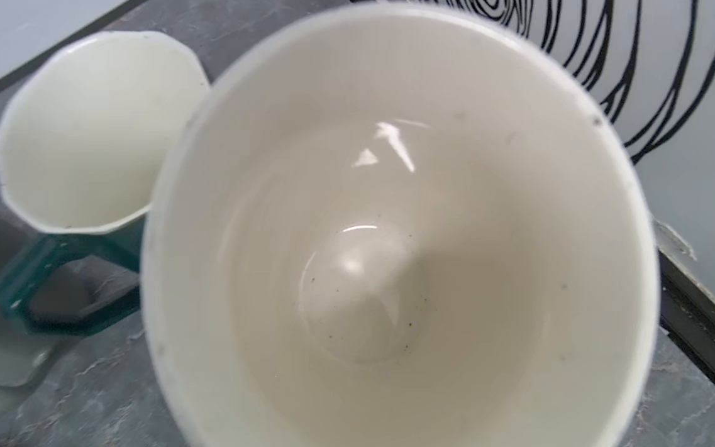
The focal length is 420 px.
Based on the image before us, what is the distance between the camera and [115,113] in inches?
7.90

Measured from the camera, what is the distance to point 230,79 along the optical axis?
0.074 metres

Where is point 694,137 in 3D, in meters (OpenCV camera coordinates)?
(0.177, -0.042, 0.209)

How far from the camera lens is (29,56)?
38.7 cm

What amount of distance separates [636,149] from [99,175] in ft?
0.947

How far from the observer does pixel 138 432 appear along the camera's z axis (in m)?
0.235

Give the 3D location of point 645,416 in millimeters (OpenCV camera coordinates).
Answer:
(146, 91, 193)

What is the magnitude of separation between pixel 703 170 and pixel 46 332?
1.049 feet

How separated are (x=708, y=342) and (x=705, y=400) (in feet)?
0.160

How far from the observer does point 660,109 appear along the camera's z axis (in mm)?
219

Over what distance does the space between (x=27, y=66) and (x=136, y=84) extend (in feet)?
0.862

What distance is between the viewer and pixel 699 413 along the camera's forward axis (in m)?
0.189

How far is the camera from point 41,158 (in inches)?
7.21

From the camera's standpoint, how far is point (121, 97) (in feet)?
0.652

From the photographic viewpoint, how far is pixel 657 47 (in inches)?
8.03

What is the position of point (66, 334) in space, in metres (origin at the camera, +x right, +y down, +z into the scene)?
(-0.122, 0.045, 0.187)

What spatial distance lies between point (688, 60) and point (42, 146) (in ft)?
0.938

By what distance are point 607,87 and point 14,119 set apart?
288mm
